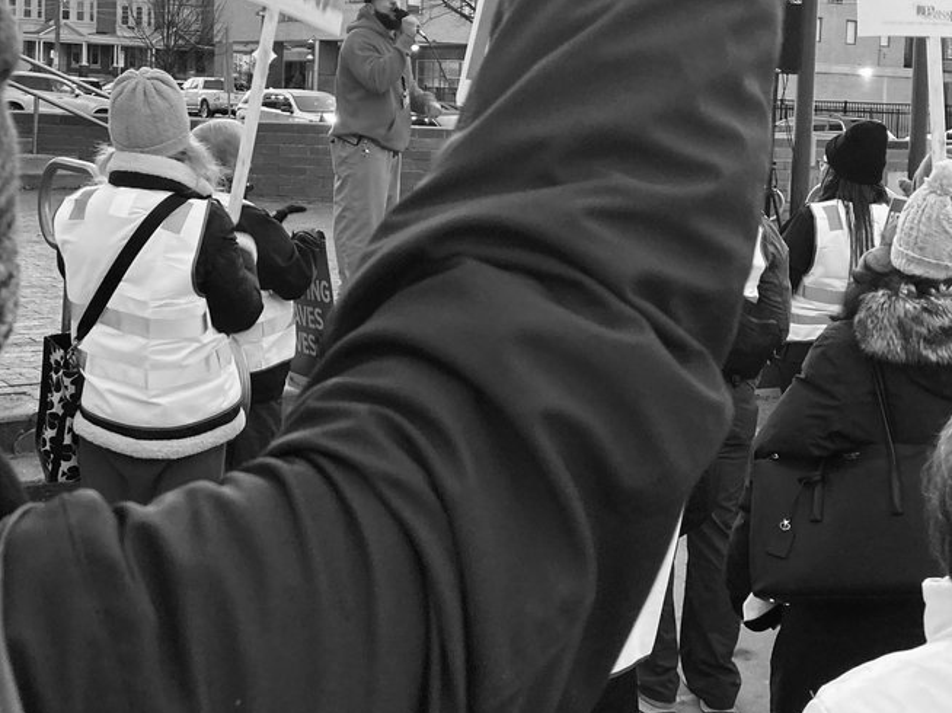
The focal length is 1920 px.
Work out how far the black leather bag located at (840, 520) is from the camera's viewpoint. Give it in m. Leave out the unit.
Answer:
3.746
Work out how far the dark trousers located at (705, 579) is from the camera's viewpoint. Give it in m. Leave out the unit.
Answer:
4.975
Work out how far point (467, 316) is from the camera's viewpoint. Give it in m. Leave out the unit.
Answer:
2.076
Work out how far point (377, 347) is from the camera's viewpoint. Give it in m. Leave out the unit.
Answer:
2.111
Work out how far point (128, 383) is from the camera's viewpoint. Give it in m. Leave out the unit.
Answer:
4.734
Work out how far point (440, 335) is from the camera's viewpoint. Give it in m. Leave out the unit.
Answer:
2.081
